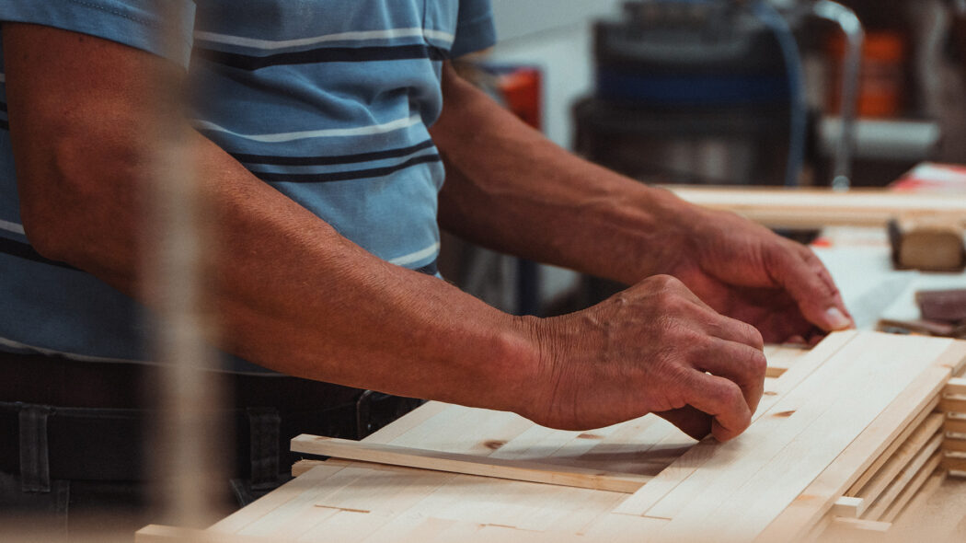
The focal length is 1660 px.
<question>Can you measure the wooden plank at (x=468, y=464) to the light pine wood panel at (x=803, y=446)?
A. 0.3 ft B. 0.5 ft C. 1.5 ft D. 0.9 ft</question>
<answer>D</answer>
